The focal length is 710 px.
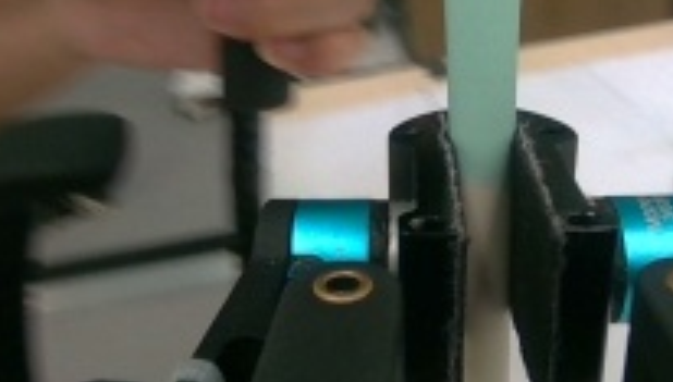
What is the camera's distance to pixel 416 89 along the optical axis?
53.2cm

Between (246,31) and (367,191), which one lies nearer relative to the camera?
(246,31)

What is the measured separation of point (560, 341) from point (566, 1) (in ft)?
6.266

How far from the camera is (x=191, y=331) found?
134.6 cm

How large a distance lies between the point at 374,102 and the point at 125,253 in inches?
47.25

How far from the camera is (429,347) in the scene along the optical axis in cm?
8.1

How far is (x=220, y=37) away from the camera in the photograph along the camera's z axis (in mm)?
241

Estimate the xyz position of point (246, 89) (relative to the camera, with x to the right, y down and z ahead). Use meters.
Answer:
(-0.031, -0.035, 0.247)

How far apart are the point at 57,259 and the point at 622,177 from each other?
1469 mm

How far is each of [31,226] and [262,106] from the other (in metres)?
0.249

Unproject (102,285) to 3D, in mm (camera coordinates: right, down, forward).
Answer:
(-474, 191, 1512)

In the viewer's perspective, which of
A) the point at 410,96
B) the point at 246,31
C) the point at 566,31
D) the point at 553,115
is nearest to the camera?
the point at 246,31

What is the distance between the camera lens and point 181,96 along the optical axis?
7.642 ft

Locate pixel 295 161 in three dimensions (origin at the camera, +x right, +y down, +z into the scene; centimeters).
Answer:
(-2.5, -1.9, 46.1)

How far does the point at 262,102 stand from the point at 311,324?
0.191 meters

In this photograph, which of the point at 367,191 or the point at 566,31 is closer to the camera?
the point at 367,191

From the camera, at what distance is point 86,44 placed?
0.909 feet

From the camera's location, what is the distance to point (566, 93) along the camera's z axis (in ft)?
1.620

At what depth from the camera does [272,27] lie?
22.2 cm

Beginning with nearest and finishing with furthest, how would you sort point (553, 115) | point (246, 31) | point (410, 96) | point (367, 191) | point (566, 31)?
point (246, 31)
point (367, 191)
point (553, 115)
point (410, 96)
point (566, 31)

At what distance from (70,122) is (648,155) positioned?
353mm

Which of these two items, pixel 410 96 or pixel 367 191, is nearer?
pixel 367 191

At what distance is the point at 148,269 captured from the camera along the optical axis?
1.540 m
